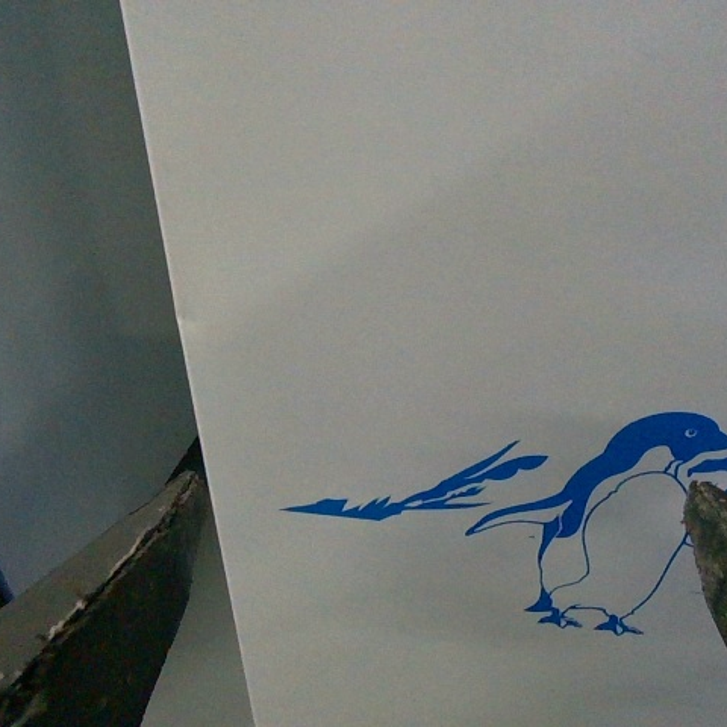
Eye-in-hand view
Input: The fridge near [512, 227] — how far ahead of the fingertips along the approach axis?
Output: Roughly 4.3 inches ahead of the tips.
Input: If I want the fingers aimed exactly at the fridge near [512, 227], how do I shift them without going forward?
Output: Jog 1.2 inches right and 0.5 inches up.
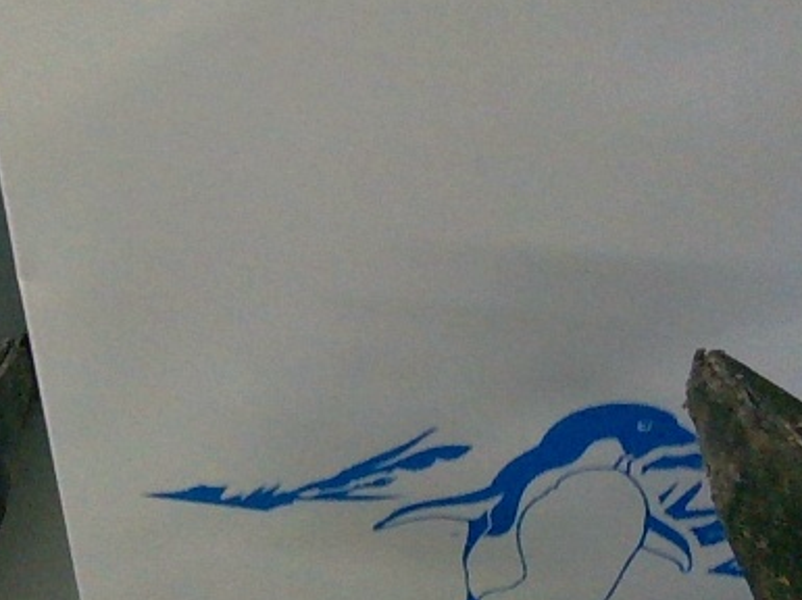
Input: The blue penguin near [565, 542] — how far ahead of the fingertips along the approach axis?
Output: Roughly 4.0 inches ahead of the tips.
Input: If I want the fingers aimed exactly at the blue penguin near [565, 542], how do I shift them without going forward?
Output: Jog 3.3 inches right and 6.5 inches down.
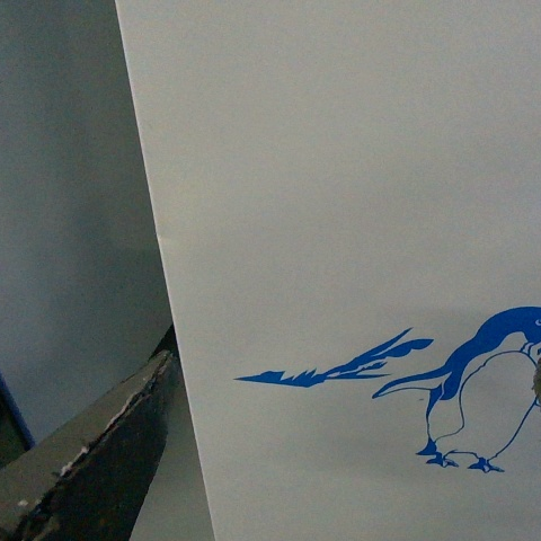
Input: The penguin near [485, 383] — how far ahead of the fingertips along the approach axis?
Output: Roughly 4.1 inches ahead of the tips.
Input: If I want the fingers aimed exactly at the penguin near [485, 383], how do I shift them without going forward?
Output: Jog 3.3 inches right and 4.0 inches down.
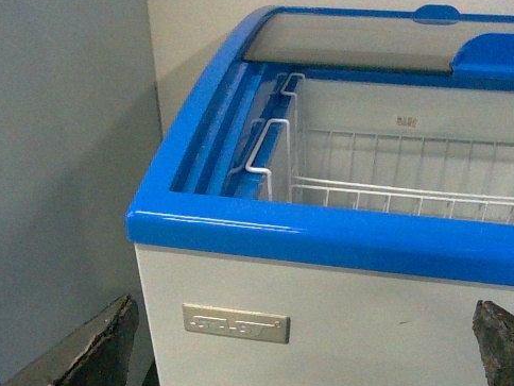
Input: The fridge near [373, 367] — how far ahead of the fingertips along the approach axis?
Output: Roughly 4.7 inches ahead of the tips.
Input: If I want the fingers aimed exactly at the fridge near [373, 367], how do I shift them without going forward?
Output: Jog 2.4 inches right and 6.1 inches down.
